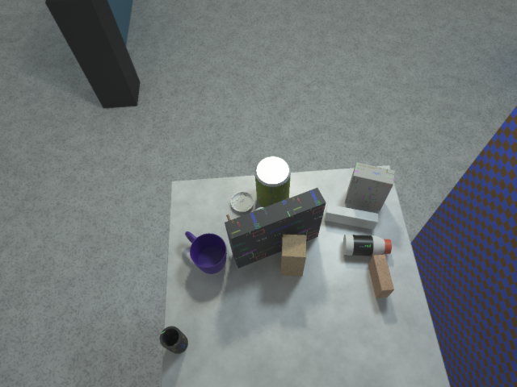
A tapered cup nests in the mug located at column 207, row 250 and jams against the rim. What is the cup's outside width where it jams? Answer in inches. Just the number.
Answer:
2.8
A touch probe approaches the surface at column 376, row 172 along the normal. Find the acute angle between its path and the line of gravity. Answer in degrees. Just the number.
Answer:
0
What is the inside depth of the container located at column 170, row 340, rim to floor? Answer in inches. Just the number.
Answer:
2.4
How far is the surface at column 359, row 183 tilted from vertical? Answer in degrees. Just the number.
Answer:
0
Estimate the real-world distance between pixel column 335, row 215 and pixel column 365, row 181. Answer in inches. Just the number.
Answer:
3.9
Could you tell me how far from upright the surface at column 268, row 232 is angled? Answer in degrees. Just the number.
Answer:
0
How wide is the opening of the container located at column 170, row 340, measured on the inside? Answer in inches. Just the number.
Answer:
1.2
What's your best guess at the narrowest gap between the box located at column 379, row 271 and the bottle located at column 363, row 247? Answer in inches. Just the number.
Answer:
0.4
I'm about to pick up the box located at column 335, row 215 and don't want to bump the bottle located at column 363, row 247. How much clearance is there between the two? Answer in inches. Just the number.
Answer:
1.0
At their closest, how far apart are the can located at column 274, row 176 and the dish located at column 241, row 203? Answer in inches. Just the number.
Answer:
0.3
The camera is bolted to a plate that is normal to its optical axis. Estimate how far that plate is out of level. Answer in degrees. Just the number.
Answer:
30
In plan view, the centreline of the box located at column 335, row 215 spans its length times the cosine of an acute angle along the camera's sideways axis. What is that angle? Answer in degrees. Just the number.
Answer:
13
